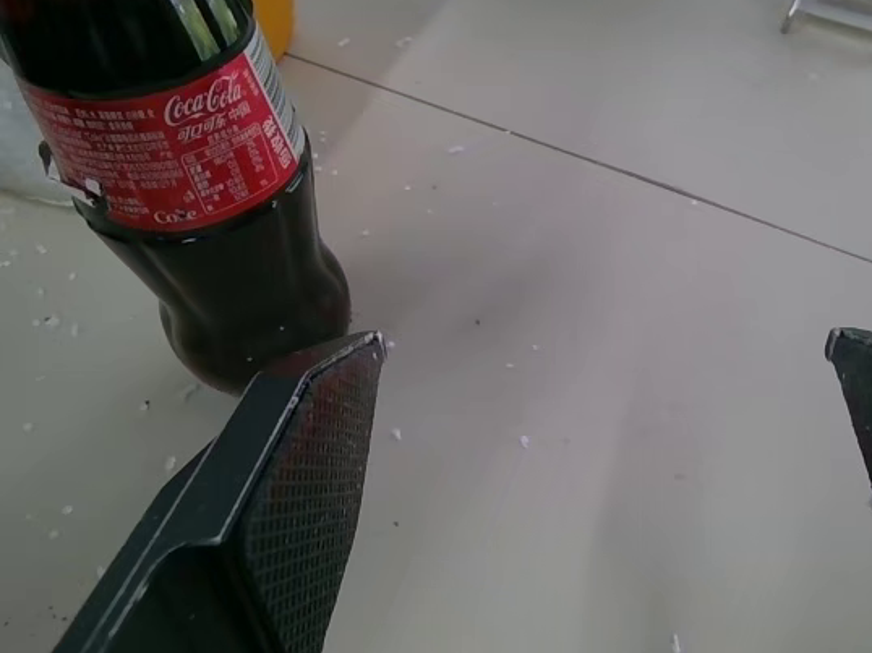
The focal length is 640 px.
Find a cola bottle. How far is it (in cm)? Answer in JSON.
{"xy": [135, 47], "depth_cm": 11.8}
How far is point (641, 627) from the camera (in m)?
0.172
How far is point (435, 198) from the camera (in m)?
0.269
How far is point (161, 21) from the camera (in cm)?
11.8
